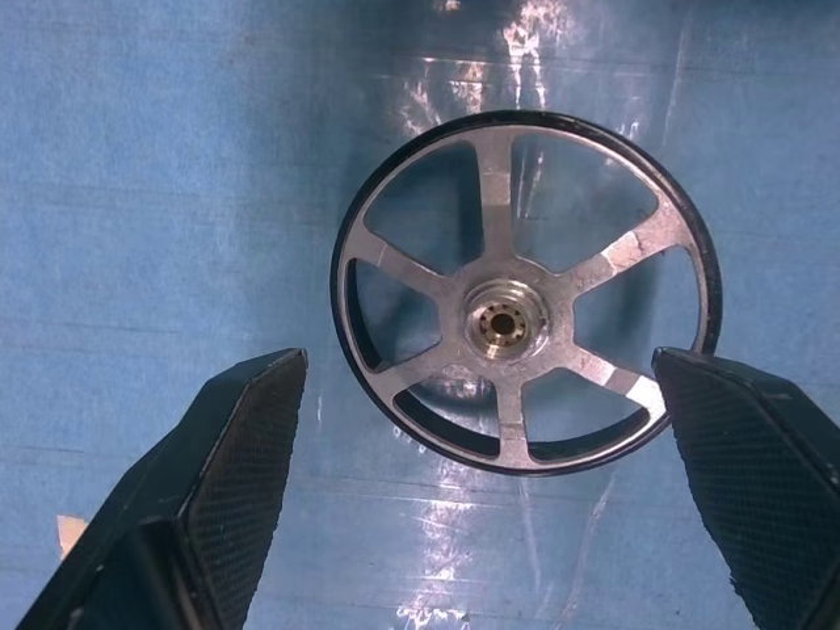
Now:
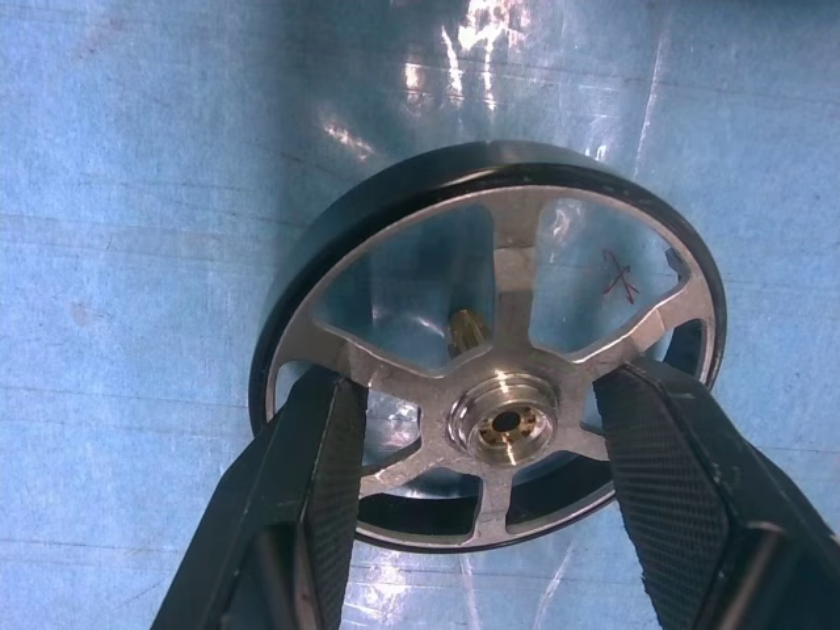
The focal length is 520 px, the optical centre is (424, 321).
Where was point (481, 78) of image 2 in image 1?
[533, 70]
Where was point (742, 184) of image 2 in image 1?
[755, 150]
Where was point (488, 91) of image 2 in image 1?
[540, 80]
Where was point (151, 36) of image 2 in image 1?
[275, 48]
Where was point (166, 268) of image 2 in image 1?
[281, 232]
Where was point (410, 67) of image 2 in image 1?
[476, 64]
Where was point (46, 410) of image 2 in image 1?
[182, 350]
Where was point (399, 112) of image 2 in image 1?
[468, 100]
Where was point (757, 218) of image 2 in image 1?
[770, 179]
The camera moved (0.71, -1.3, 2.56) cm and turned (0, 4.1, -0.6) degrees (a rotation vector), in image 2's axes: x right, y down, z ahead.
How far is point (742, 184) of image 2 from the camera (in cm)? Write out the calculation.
In image 1: (755, 150)
Lens distortion: small
Corrected for the turn = (755, 150) rotated by (0, -4.1, 0.6) degrees = (707, 160)
Parallax in x = 707 - 742 = -35 px
Pixels from centre = 707 - 424 = 283 px
Depth = (focal length * move right - pixels from centre * move ahead) / parallax = (520 * 0.71 - 283 * 2.56) / (-35) = (369.2 - 724.48) / (-35) = -355.28 / (-35) = 10.2 cm
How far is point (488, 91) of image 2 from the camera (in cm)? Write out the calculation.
In image 1: (540, 80)
Lens distortion: small
Corrected for the turn = (540, 80) rotated by (0, -4.1, 0.6) degrees = (504, 84)
Parallax in x = 504 - 488 = 16 px
Pixels from centre = 504 - 424 = 80 px
Depth = (focal length * move right - pixels from centre * move ahead) / parallax = (520 * 0.71 - 80 * 2.56) / 16 = (369.2 - 204.8) / 16 = 164.4 / 16 = 10.3 cm
